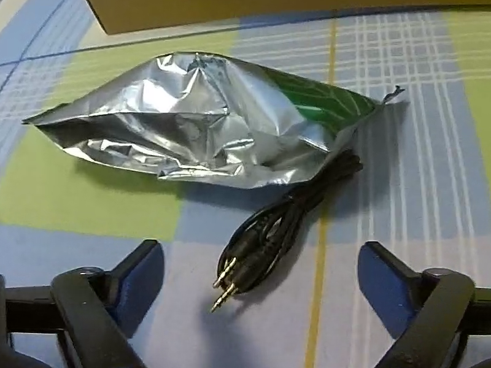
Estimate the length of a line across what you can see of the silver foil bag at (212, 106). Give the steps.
Actual span ~ 5.9 cm
Edges: (199, 181), (222, 56)
Span in pixels = sqrt((222 - 199)**2 + (181 - 56)**2) = 127 px
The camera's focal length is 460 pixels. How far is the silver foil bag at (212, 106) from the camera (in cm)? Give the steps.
Distance from the camera = focal length * actual span / span in pixels = 460 * 5.9 / 127 = 21.4 cm
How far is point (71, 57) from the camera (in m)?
0.35
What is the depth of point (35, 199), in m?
0.25
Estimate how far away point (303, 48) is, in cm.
28.4
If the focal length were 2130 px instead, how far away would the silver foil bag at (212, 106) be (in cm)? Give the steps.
Distance from the camera = focal length * actual span / span in pixels = 2130 * 5.9 / 127 = 99.0 cm
